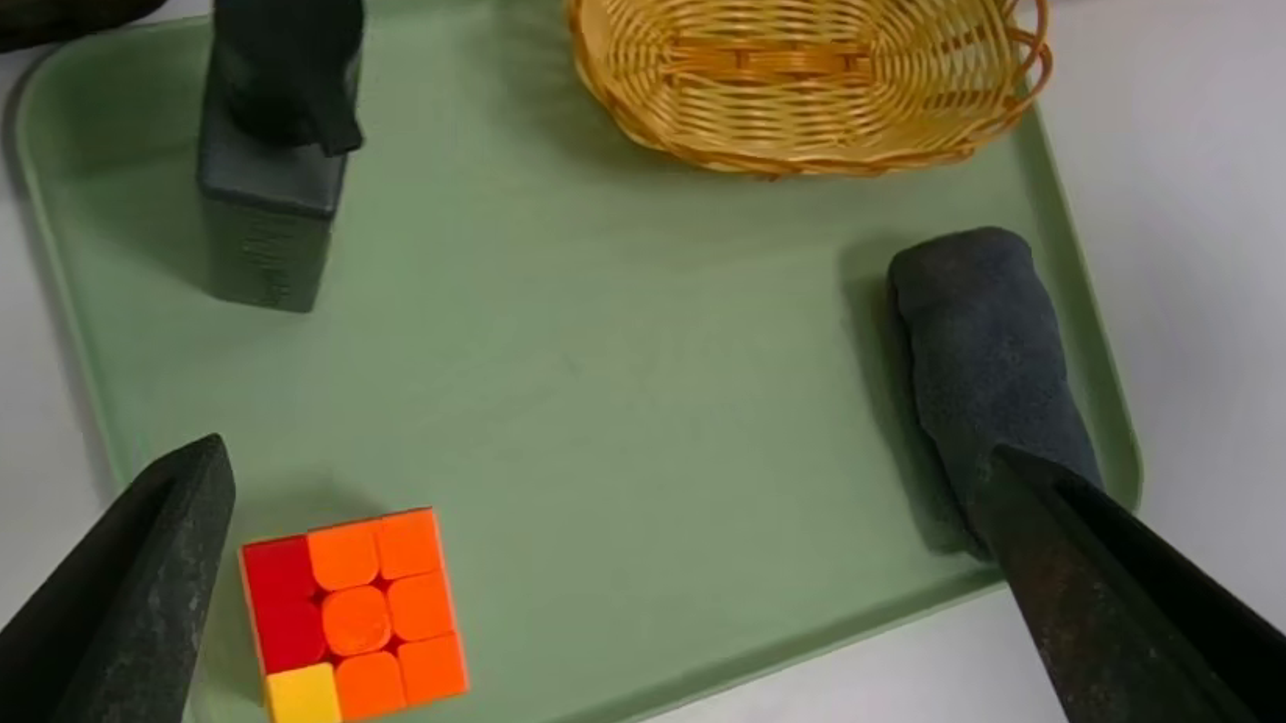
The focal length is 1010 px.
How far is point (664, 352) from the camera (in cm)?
37.2
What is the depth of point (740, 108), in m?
0.371
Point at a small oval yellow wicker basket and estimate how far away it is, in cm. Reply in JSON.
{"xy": [785, 52], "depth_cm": 37.6}
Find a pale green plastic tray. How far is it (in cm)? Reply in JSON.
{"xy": [584, 364], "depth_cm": 36.4}
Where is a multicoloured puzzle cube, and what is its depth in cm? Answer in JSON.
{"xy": [348, 583], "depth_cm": 28.3}
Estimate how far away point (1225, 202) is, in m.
0.443
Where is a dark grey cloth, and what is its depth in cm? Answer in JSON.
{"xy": [973, 302], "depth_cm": 35.5}
